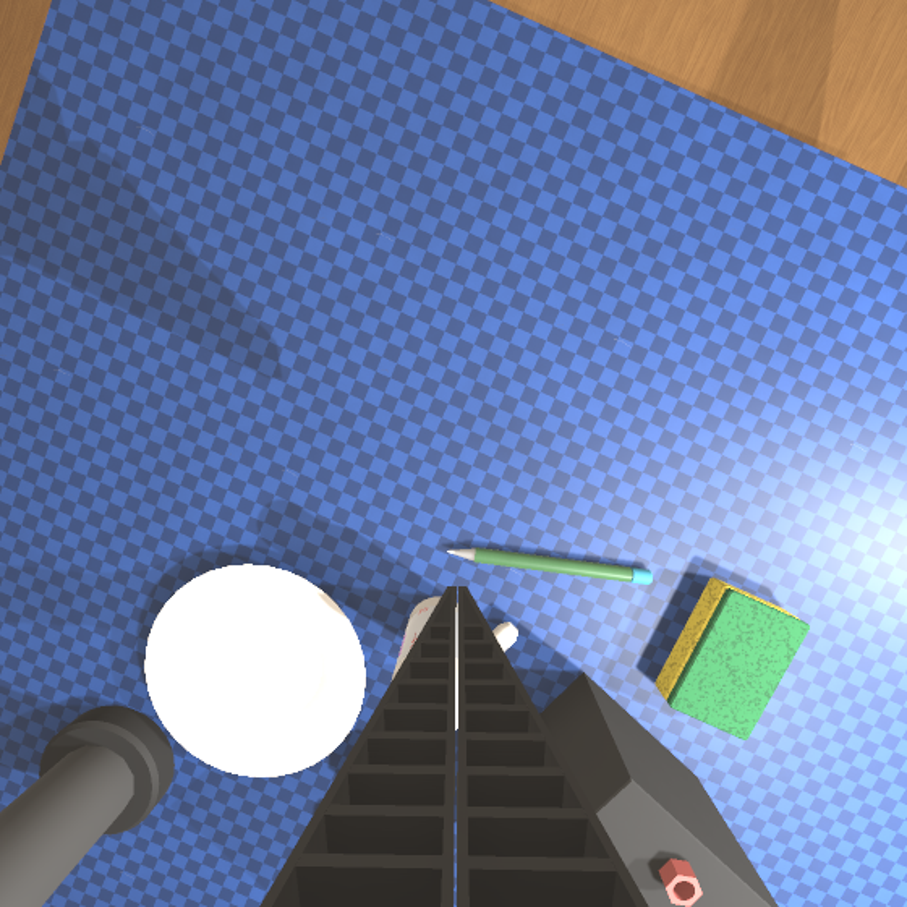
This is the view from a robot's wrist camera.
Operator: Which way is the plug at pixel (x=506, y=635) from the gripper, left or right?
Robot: right
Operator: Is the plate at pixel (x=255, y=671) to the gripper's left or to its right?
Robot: left
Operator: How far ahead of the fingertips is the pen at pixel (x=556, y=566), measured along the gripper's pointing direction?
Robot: 5 inches
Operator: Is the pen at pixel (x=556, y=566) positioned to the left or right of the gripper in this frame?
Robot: right
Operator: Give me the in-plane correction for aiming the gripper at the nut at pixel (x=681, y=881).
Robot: right by 5 inches; down by 7 inches
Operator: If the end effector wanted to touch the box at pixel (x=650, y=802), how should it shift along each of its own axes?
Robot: right by 4 inches; down by 5 inches; forward by 1 inch
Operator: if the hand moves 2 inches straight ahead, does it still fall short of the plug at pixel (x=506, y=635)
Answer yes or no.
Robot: yes
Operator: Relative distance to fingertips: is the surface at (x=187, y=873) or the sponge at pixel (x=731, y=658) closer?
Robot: the sponge at pixel (x=731, y=658)
